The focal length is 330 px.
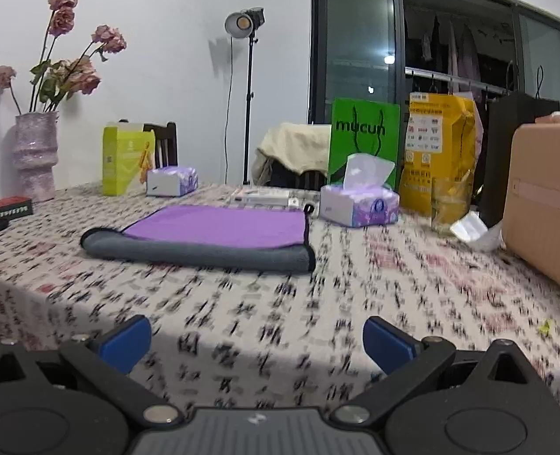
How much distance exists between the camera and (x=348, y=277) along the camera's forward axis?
0.360 m

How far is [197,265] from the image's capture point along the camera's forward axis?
36.6 centimetres

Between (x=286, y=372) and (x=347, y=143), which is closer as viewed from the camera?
(x=286, y=372)

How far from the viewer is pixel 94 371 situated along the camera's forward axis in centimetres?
6.3

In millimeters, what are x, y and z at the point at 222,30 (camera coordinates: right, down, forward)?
(-362, -1340, 1893)

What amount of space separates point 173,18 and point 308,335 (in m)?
1.674

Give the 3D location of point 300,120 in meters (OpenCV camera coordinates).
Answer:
(0.145, -0.719, 2.126)

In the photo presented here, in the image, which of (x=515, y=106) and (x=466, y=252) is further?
(x=515, y=106)

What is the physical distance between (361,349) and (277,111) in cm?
205.4

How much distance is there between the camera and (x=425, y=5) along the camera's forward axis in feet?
8.129

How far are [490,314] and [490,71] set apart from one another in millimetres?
3794

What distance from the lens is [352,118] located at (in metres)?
0.761

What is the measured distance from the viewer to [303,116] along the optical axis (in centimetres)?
212.5

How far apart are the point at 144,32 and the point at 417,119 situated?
1.173m

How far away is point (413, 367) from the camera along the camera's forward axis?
0.072 m

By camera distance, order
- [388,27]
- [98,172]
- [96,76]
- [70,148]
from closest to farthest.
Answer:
[96,76], [70,148], [98,172], [388,27]

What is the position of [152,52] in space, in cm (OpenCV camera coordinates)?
(-56.1, -79.9, 123.9)

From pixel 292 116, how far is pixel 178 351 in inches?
81.48

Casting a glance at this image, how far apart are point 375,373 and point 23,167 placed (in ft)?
2.829

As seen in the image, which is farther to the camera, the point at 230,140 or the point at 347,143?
the point at 230,140

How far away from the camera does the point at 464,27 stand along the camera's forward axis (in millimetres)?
2626

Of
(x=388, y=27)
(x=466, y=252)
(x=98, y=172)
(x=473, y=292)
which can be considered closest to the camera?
(x=473, y=292)

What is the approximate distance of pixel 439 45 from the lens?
2.772m
